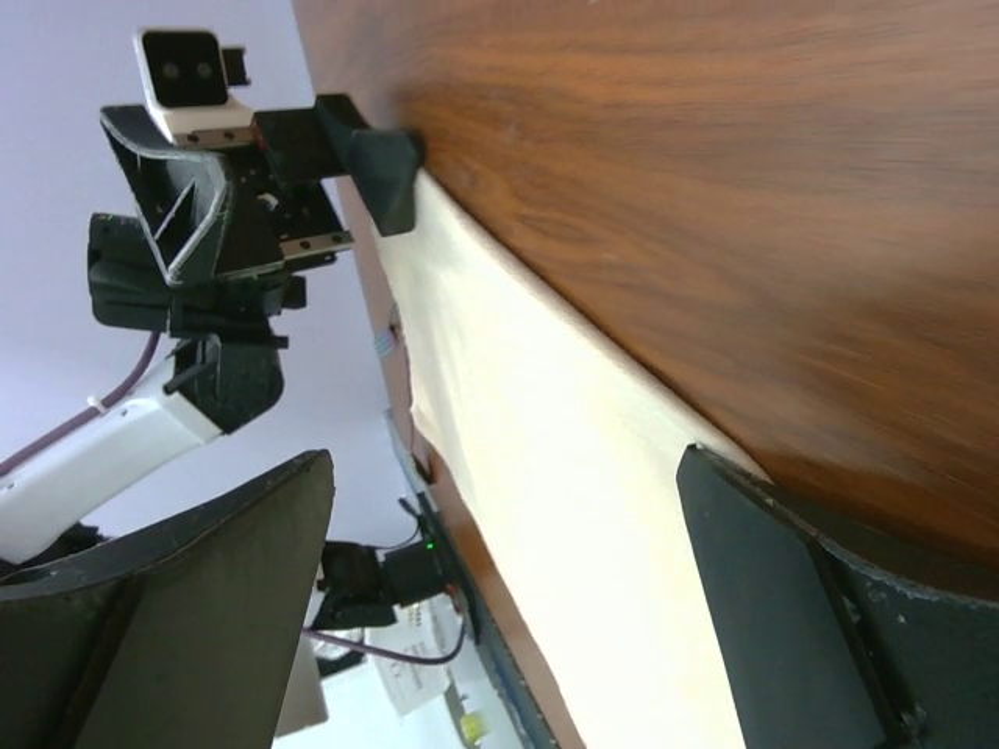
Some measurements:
**Q: how far are the fingertips from the cloth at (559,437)? Answer in a sentence.**
The straight-line distance between the gripper tips and the cloth is 3.5 inches.

